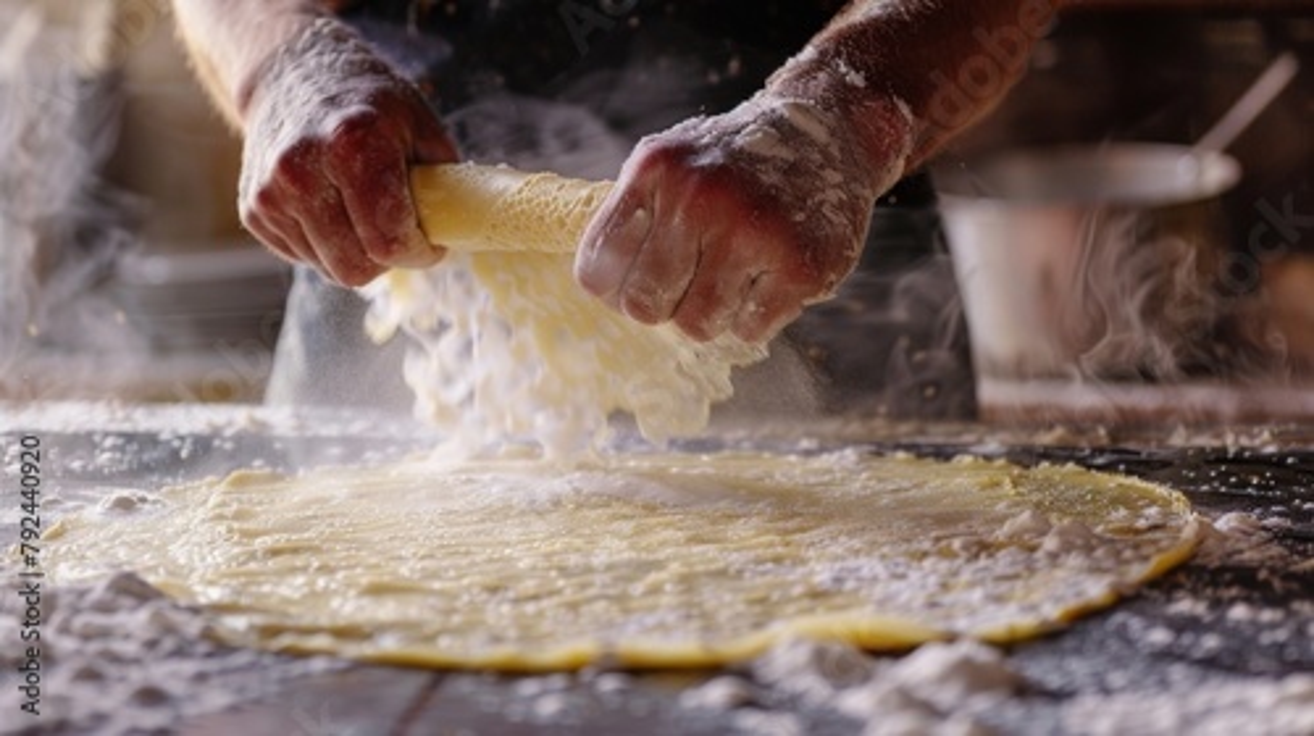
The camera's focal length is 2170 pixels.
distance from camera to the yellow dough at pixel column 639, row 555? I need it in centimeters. ~85.2 cm
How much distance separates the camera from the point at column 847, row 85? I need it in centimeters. ~95.3 cm
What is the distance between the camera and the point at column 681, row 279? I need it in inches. ~34.9 in
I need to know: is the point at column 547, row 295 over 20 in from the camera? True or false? true
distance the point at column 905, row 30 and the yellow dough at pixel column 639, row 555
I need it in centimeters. ~30.9 cm
